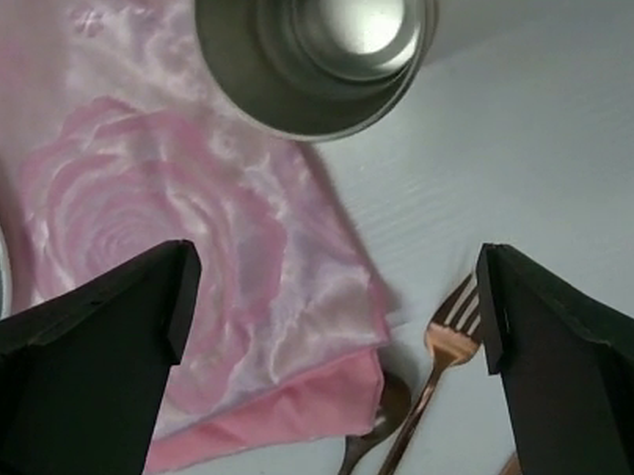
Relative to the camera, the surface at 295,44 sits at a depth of 10.1 inches.
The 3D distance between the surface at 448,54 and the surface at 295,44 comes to 2.6 inches.
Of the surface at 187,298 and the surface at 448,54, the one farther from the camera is the surface at 448,54.
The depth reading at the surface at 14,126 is 12.8 inches.
